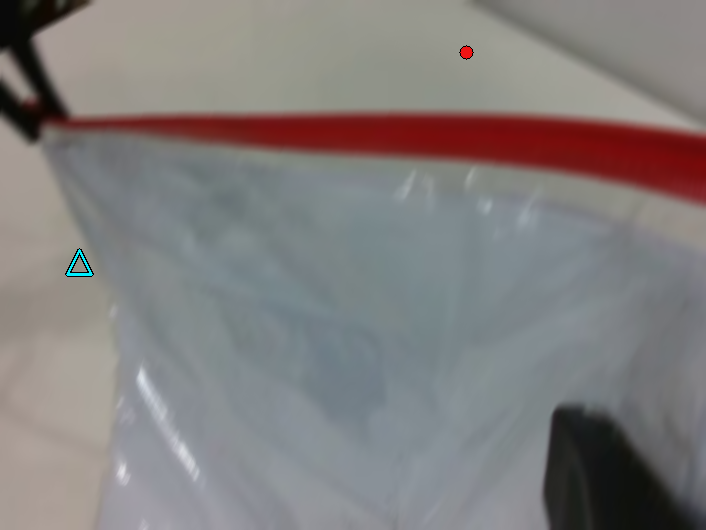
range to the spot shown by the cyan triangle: 48 centimetres.
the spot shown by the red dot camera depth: 52 centimetres.
